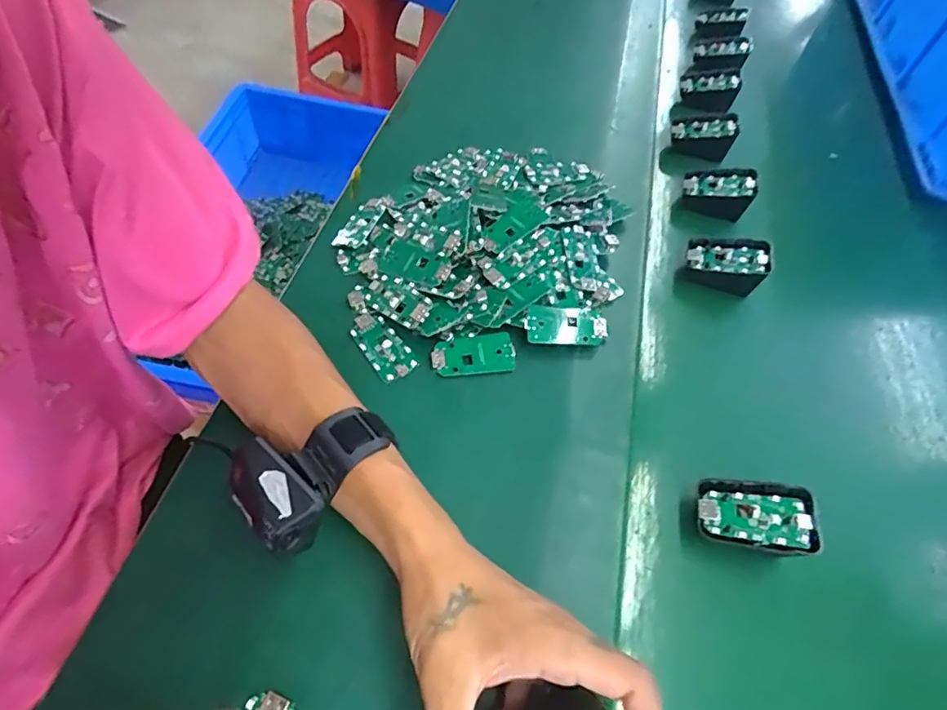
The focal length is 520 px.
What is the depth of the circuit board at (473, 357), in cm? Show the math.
Edge pixels: (430, 361), (515, 350)
Real span ~ 6.6 cm
Apparent span = sqrt((515 - 430)**2 + (361 - 350)**2) = 86 px
Distance = focal length * real span / apparent span = 520 * 6.6 / 86 = 39.9 cm
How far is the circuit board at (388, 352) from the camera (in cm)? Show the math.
Edge pixels: (358, 315), (405, 376)
Real span ~ 6.1 cm
Apparent span = sqrt((405 - 358)**2 + (376 - 315)**2) = 77 px
Distance = focal length * real span / apparent span = 520 * 6.1 / 77 = 41.2 cm
